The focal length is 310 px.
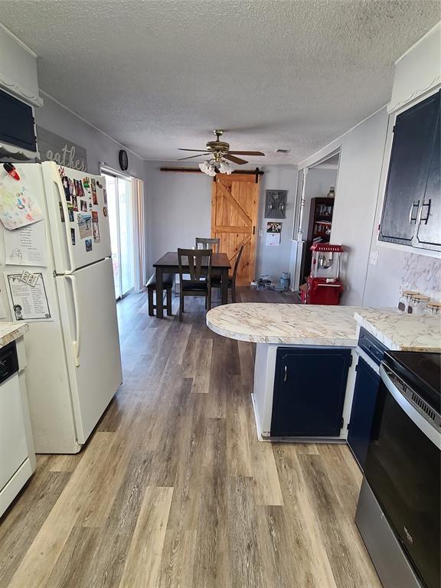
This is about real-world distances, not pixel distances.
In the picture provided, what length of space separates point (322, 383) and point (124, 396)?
1.60m

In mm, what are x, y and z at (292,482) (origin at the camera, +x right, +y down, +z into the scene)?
(415, 1083, 1764)

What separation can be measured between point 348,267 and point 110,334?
97.8 inches

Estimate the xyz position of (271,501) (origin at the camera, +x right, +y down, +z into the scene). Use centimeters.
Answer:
(27, 111, 165)

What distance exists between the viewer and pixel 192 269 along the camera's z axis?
410 centimetres

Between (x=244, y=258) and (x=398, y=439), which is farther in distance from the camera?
(x=244, y=258)

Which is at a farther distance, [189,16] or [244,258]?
[244,258]

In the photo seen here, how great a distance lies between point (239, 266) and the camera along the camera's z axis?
6461 millimetres

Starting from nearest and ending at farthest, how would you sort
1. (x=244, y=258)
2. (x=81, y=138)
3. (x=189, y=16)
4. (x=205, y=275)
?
1. (x=189, y=16)
2. (x=81, y=138)
3. (x=205, y=275)
4. (x=244, y=258)

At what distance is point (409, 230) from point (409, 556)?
1.48 m

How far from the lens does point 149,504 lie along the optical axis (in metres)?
1.61

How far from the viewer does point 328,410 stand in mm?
1978

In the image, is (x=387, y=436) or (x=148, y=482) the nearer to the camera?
(x=387, y=436)

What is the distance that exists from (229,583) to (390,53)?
2863mm

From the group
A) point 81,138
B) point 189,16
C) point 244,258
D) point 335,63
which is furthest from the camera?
point 244,258

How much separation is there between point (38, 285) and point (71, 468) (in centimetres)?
111

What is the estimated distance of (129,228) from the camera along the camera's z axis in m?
5.51

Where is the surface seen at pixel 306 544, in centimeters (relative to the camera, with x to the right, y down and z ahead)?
(40, 117, 143)

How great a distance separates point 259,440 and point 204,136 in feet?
11.8

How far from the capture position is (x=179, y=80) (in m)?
2.26

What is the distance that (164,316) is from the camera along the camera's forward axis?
14.6 feet

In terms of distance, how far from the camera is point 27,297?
1.67 metres

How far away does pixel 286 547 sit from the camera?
142cm
